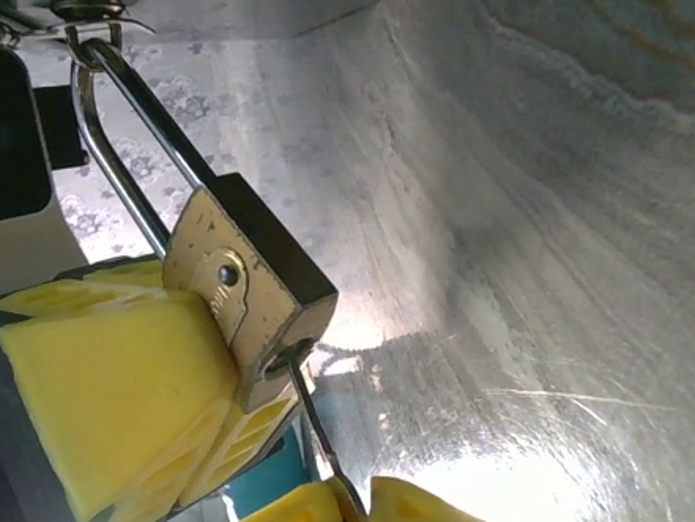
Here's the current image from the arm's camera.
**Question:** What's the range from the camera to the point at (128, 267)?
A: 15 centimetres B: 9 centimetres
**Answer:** A: 15 centimetres

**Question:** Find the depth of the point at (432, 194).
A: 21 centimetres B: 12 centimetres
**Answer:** B: 12 centimetres

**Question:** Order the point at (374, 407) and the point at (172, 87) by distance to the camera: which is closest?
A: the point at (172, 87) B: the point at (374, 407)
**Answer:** B: the point at (374, 407)

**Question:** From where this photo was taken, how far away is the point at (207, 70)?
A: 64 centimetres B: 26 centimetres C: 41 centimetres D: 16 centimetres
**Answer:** A: 64 centimetres

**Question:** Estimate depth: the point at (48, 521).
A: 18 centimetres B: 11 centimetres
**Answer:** B: 11 centimetres

